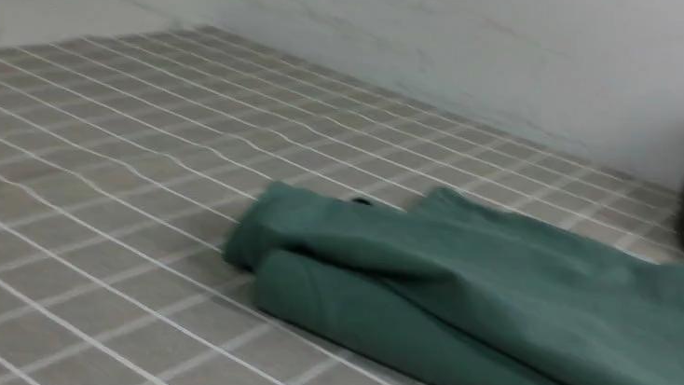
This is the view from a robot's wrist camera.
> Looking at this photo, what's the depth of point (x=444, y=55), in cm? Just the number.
88.3
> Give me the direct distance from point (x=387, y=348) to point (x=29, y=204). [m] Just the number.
0.297
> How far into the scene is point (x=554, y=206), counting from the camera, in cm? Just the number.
68.9
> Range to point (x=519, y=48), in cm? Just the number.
82.0
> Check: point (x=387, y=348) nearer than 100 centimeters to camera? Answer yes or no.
Yes
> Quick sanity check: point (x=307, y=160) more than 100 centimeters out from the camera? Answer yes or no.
No
